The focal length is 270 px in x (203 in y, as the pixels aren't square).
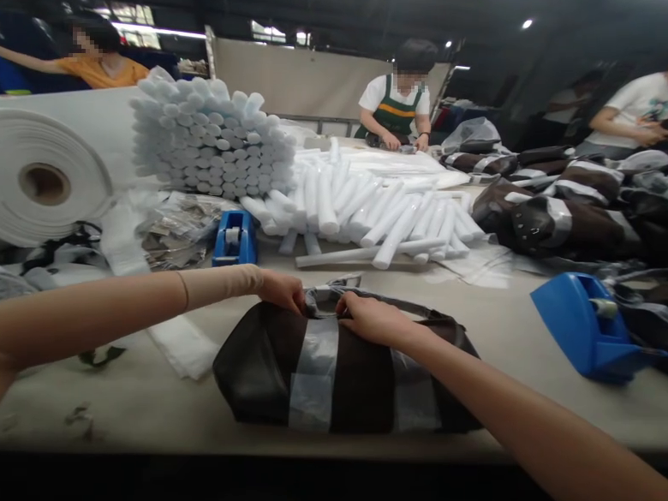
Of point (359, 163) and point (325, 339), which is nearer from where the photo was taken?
point (325, 339)

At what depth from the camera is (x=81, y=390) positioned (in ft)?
1.062

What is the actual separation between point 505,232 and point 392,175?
0.573 meters

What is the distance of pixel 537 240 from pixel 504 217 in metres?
0.106

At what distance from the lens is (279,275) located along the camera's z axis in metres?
0.370

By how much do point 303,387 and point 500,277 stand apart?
536 millimetres

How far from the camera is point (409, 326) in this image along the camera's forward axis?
32.5cm

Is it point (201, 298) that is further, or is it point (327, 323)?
point (327, 323)

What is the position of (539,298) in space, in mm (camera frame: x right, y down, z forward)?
(414, 129, 575)

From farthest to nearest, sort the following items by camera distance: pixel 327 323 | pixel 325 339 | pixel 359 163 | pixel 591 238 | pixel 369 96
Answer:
pixel 369 96 > pixel 359 163 > pixel 591 238 > pixel 327 323 > pixel 325 339

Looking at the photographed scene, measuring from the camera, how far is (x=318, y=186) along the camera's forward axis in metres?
0.601

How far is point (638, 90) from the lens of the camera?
161.8 centimetres

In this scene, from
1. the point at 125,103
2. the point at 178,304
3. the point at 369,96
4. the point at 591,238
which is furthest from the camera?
the point at 369,96

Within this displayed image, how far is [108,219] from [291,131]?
1075 mm

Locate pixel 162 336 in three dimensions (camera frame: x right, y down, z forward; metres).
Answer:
(-0.251, 0.167, 0.402)

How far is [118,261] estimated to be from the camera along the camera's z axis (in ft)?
1.419

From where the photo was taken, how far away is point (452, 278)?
61.3 centimetres

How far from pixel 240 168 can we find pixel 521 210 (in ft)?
2.270

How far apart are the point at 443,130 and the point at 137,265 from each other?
27.752 ft

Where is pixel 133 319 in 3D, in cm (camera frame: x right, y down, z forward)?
(-17.4, 7.9, 23.6)

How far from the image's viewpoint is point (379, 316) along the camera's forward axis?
339 millimetres

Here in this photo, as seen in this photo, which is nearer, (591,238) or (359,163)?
(591,238)

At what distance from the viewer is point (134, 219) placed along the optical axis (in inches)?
19.67
